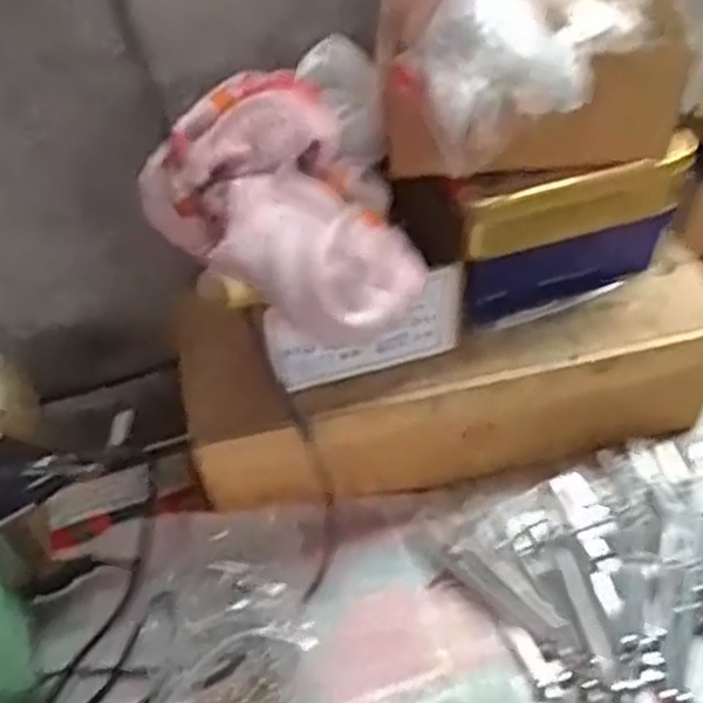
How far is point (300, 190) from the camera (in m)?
0.405
